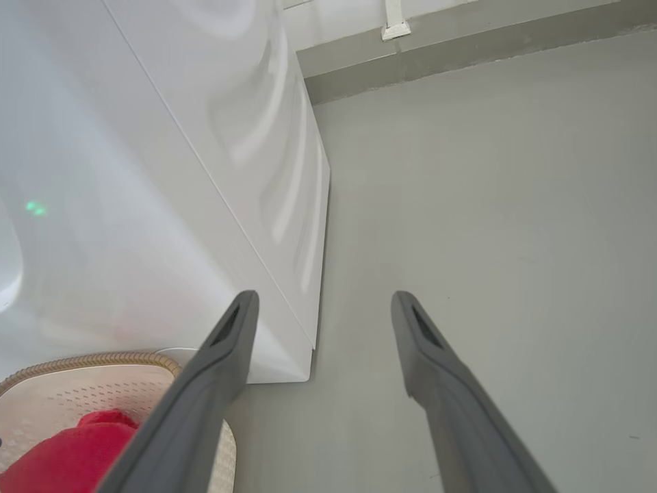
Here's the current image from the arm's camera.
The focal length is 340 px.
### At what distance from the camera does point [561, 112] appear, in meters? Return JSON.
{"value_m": 0.58}

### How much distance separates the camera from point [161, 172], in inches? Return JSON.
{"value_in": 7}

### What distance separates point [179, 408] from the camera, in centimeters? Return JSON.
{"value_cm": 6}

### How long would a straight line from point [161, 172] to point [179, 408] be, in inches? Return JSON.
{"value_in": 6}

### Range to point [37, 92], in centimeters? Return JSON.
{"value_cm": 13}

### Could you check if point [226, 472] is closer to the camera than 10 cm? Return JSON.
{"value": false}

